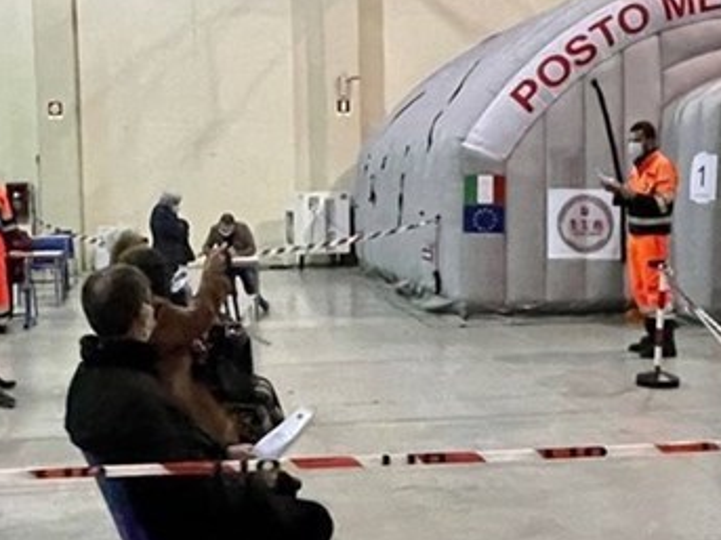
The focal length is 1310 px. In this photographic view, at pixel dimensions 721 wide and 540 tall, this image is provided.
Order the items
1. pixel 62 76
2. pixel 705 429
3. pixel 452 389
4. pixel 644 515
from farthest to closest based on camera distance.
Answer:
pixel 62 76, pixel 452 389, pixel 705 429, pixel 644 515

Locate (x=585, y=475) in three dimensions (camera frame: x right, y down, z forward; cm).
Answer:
(94, 86, 560)

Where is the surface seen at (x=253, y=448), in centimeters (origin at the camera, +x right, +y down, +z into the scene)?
(-26, 44, 321)

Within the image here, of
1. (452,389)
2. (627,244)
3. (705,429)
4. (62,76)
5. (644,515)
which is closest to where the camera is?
(644,515)

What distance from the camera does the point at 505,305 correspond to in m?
11.8

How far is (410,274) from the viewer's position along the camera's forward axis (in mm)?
13861

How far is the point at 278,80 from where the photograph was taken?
19426 millimetres

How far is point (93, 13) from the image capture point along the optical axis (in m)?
18.9

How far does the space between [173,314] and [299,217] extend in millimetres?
14865

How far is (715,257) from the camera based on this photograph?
430 inches

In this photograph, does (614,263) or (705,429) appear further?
(614,263)

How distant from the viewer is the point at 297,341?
10.5 metres

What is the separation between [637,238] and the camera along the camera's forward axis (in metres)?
9.63

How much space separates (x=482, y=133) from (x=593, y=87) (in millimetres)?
1076

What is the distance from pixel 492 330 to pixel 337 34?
915 cm

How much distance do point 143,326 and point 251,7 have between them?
16647mm

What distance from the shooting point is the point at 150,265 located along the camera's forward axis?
473cm

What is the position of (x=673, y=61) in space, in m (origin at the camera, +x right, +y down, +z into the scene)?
(2.76, -1.84, 12.10)

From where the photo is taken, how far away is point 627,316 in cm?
1160

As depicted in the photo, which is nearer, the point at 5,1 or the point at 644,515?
the point at 644,515

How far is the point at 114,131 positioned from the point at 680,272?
396 inches

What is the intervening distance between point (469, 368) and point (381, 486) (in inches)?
138
